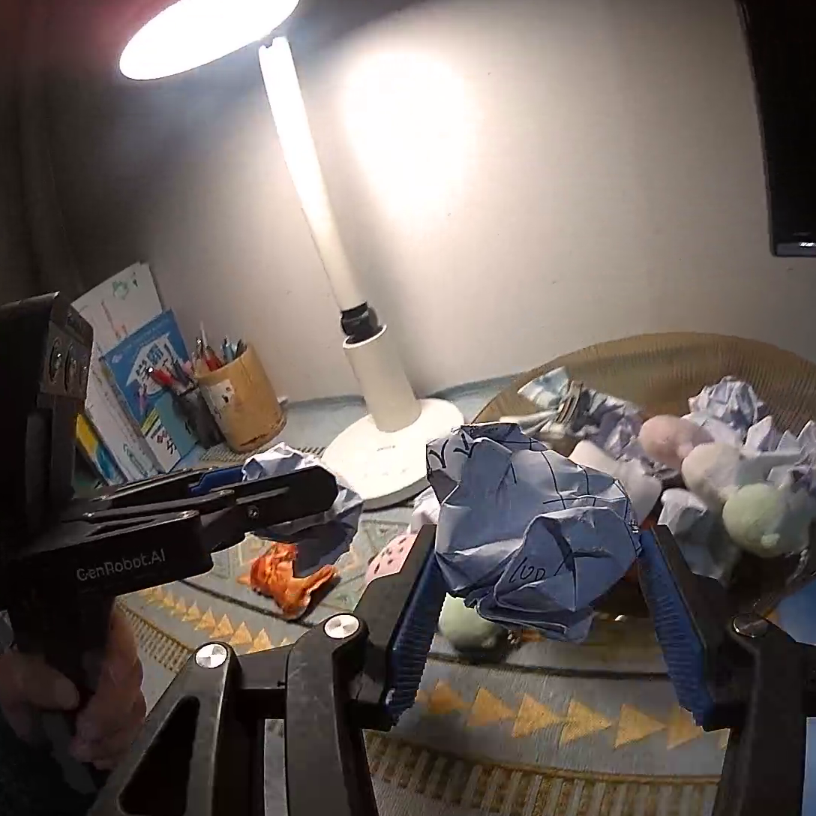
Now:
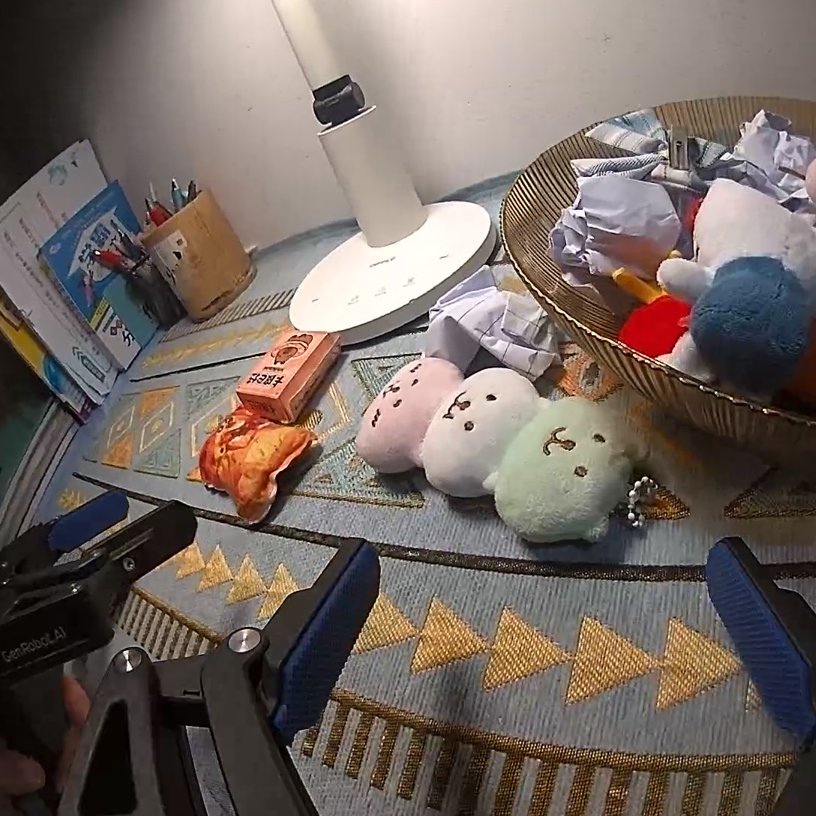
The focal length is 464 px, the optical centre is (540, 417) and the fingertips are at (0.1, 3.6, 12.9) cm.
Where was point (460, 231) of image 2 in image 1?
[442, 430]
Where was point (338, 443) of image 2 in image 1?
[351, 576]
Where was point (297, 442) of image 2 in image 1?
[325, 573]
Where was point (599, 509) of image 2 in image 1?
[490, 632]
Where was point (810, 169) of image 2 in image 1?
[641, 430]
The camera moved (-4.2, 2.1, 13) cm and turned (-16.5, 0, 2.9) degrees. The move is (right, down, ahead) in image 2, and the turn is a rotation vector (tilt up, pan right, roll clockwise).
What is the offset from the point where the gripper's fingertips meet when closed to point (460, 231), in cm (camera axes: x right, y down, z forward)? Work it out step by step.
Same point in image 1: (442, 430)
Lens distortion: too large to triangulate
Depth ~ 29.5 cm
Right of the camera ~ -5.4 cm
Down from the camera ~ -12.7 cm
From the fingertips = (right, down, depth) - fingertips = (-5.4, -12.7, 29.5) - (0.1, 3.6, 12.9) = (-5.5, -16.3, 16.6) cm
Would closing now pinch that exact spot? no
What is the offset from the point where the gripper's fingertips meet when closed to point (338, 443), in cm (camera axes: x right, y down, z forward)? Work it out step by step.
Same point in image 1: (351, 576)
Lens distortion: too large to triangulate
Depth ~ 21.5 cm
Right of the camera ~ -10.0 cm
Down from the camera ~ 1.3 cm
From the fingertips = (right, down, depth) - fingertips = (-10.0, 1.3, 21.5) - (0.1, 3.6, 12.9) = (-10.1, -2.3, 8.6) cm
Would closing now pinch that exact spot? no
